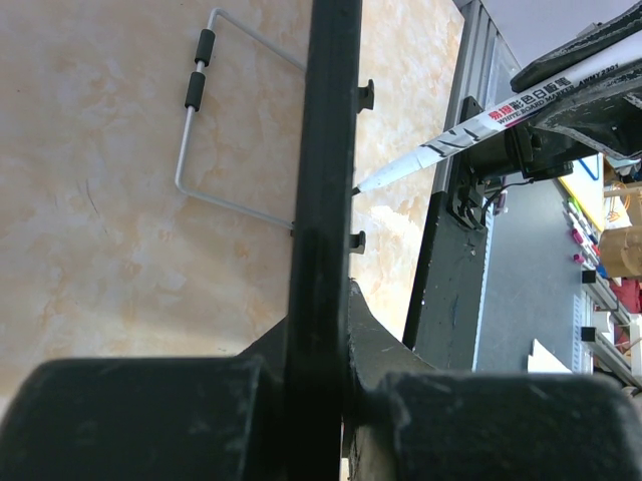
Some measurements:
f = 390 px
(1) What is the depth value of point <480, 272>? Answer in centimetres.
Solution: 53 centimetres.
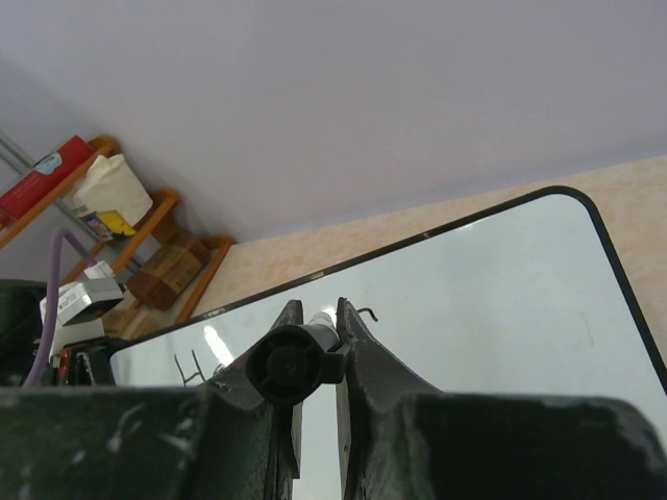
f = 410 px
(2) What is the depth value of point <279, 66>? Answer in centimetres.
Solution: 57 centimetres.
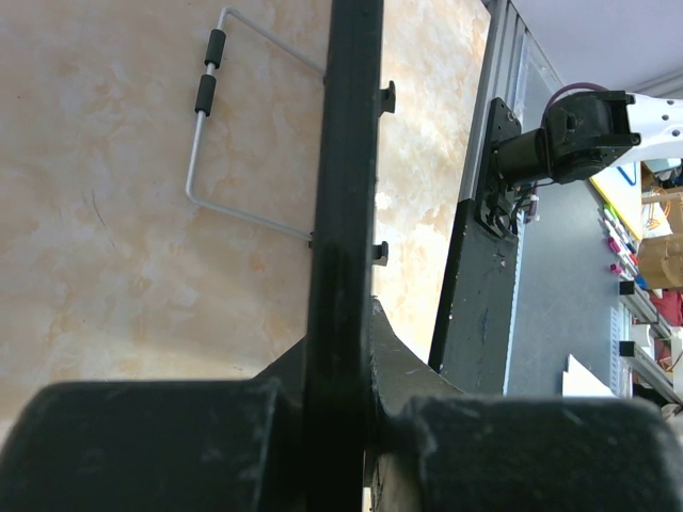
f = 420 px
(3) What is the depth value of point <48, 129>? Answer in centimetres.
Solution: 22 centimetres.
